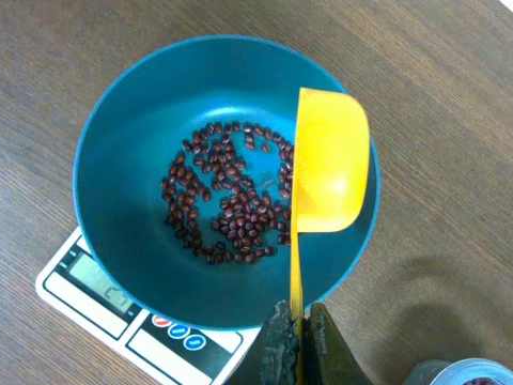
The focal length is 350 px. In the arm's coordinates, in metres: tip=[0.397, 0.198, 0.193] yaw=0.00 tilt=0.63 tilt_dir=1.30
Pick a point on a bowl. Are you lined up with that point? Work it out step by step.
Bowl: at (223, 78)
Going straight down, the gripper lands at: (264, 279)
Error right in the image ≈ -0.032 m
Error up in the image ≈ 0.133 m
Image right, in the arm's axes = (cos(yaw), sin(yaw)) = (cos(0.00), sin(0.00)) = (1.000, 0.000)
Image up, in the arm's axes = (-sin(yaw), cos(yaw)) = (0.000, 1.000)
Move = error right · image right + error up · image up = -0.032 · (1.000, 0.000) + 0.133 · (0.000, 1.000) = (-0.032, 0.133) m
Target = tip + move = (0.397, 0.198) + (-0.032, 0.133) = (0.365, 0.331) m
Length of the move = √((-0.032)² + 0.133²) = 0.137 m
Lined up (within 0.02 m)? 0.137 ≥ 0.02, so no
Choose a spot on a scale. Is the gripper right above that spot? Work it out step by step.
Scale: at (185, 354)
Going straight down, the gripper lands at: (264, 279)
Error right in the image ≈ -0.055 m
Error up in the image ≈ -0.055 m
Image right, in the arm's axes = (cos(yaw), sin(yaw)) = (cos(0.00), sin(0.00)) = (1.000, 0.000)
Image up, in the arm's axes = (-sin(yaw), cos(yaw)) = (0.000, 1.000)
Move = error right · image right + error up · image up = -0.055 · (1.000, 0.000) + (-0.055) · (0.000, 1.000) = (-0.055, -0.055) m
Target = tip + move = (0.397, 0.198) + (-0.055, -0.055) = (0.342, 0.143) m
Length of the move = √((-0.055)² + (-0.055)²) = 0.078 m
Lined up (within 0.02 m)? 0.078 ≥ 0.02, so no
